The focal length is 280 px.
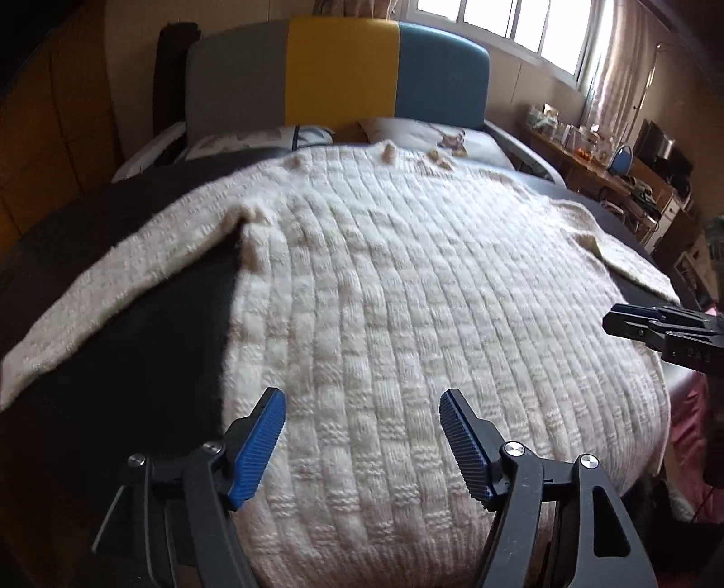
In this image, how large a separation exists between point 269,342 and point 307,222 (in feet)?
0.407

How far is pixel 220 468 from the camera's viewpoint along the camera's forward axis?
6.7 centimetres

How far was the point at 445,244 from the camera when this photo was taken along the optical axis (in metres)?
0.247

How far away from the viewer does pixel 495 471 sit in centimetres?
6.4

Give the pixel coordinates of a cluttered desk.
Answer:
[610,167]

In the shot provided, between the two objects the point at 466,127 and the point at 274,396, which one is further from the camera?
the point at 466,127

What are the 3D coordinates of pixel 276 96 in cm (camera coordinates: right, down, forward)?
(-28.8, -74.9, 68.9)

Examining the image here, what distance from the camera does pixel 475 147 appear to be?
734mm

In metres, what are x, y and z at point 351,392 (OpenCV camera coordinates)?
(-0.005, 0.043, 0.153)

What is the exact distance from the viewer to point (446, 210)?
0.963 ft

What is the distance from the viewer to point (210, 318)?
0.181 m

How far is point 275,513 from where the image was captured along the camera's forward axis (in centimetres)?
11.0

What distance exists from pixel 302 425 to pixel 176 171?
0.487m

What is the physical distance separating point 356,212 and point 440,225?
0.087m

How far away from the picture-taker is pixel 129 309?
0.180m

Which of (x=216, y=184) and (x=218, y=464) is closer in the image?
(x=218, y=464)

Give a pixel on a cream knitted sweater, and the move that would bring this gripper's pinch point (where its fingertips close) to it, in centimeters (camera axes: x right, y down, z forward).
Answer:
[398,289], offset (2.8, -5.5, 7.2)

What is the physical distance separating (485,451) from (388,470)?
0.074 m
